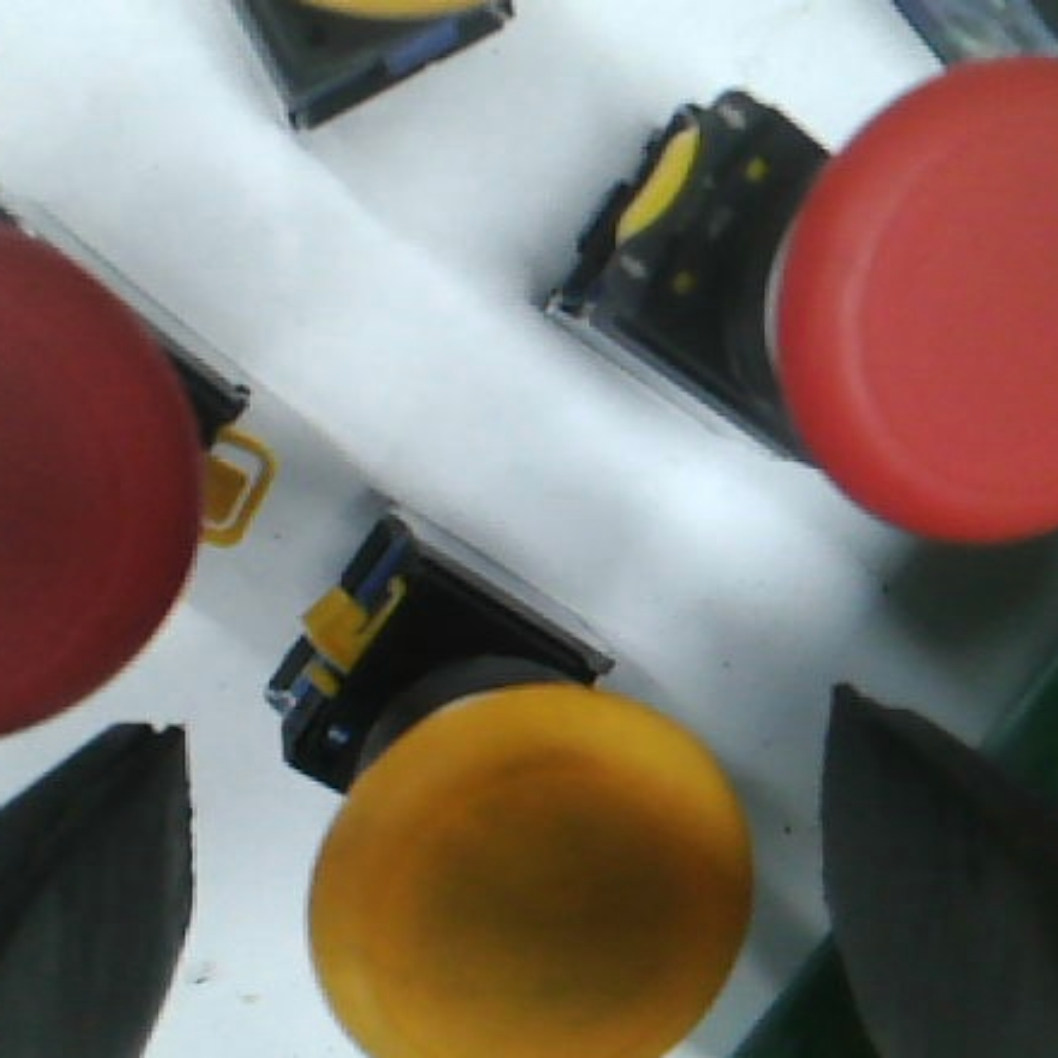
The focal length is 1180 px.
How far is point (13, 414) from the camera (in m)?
0.080
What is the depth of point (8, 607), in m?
0.083
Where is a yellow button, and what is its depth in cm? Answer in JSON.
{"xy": [530, 914], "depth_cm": 9.7}
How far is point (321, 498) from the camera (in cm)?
16.2
